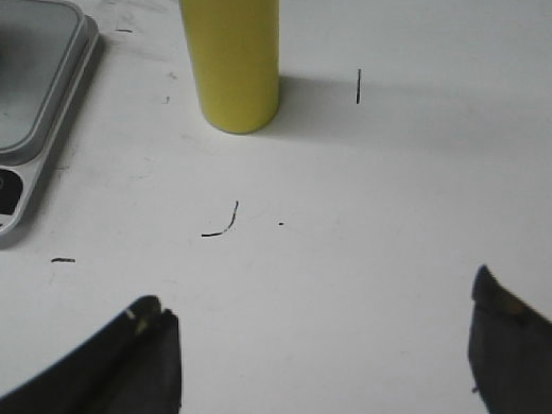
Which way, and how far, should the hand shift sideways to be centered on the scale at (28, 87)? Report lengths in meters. 0.206m to the left
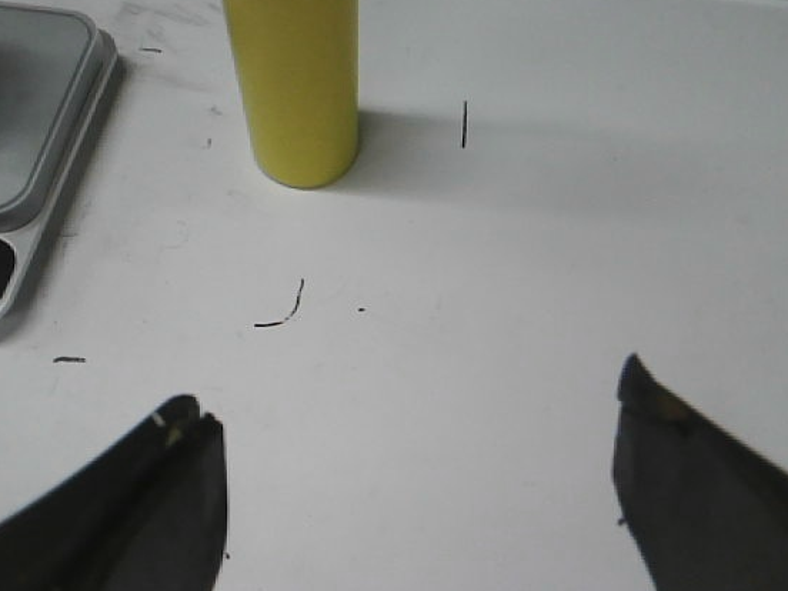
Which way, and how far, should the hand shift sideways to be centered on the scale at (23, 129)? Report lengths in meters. 0.205m to the left
